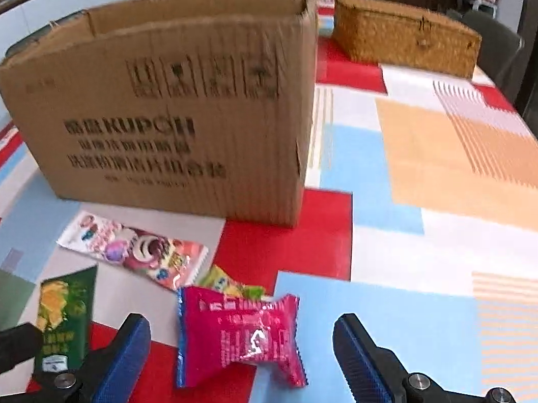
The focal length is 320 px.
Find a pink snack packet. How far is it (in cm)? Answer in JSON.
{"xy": [224, 330], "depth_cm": 15.4}
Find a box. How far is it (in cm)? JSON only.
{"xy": [179, 101], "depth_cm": 15.7}
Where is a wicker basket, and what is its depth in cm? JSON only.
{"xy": [374, 30], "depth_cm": 38.0}
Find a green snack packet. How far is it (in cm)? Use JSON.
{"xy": [65, 298], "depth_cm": 19.5}
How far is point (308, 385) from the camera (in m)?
0.160
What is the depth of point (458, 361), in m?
0.153
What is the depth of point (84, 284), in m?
0.203
